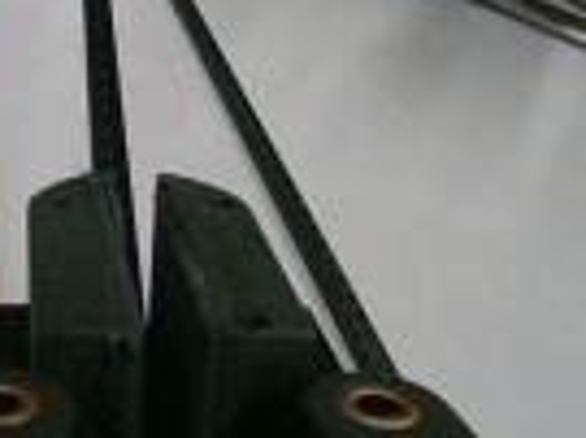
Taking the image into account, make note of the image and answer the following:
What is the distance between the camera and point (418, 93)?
285mm

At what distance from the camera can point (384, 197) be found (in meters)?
0.25

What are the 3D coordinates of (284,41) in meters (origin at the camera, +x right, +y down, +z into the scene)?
(-0.003, -0.052, 0.282)

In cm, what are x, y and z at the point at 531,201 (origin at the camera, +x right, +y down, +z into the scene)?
(6.0, -0.5, 26.9)

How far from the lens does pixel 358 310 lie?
22.3 centimetres

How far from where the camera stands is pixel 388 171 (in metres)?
0.26

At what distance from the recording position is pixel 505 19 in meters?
0.32

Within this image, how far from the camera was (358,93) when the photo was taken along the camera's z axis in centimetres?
27.6

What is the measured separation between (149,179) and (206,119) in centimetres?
2.9

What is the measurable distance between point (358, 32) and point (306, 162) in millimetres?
61

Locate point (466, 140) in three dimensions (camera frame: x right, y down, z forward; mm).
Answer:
(45, -21, 277)

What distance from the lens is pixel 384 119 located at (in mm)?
272

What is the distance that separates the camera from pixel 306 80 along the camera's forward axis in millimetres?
273

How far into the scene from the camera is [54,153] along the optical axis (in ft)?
0.74
